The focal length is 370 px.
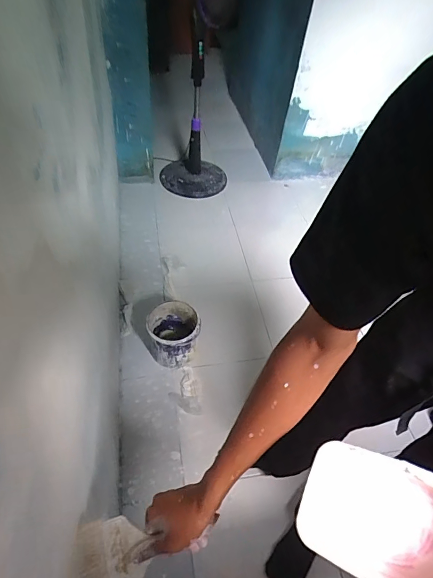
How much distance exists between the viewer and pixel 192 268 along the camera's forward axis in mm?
1761

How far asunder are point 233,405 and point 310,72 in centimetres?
156.5

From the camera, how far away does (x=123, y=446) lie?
3.924 feet

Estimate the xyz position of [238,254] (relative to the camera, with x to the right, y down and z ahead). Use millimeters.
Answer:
(119, -190, 2055)

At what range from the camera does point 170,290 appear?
1.67 meters

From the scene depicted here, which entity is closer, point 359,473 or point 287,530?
point 359,473

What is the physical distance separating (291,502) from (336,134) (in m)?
1.85

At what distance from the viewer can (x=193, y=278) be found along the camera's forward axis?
5.660 ft

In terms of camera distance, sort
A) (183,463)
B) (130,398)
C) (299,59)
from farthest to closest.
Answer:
1. (299,59)
2. (130,398)
3. (183,463)

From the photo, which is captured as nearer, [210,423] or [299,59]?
[210,423]

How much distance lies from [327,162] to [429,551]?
2069mm

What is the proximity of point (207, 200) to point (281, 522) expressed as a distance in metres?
1.69

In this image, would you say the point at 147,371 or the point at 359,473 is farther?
the point at 147,371

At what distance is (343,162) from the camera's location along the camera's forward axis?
6.959 feet

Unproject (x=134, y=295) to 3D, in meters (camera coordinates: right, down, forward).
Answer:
(-0.355, 0.027, 1.612)

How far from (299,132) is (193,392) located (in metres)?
1.54

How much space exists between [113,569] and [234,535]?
66.4 cm

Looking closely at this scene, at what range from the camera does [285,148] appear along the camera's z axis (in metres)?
2.10

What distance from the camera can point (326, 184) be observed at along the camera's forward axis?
2.13 metres

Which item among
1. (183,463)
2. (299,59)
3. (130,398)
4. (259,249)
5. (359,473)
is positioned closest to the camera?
(359,473)

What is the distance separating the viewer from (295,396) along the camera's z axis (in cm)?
44.9

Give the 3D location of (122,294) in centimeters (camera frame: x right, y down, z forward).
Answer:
(-39.5, 2.1, 156.0)

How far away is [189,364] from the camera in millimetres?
1402
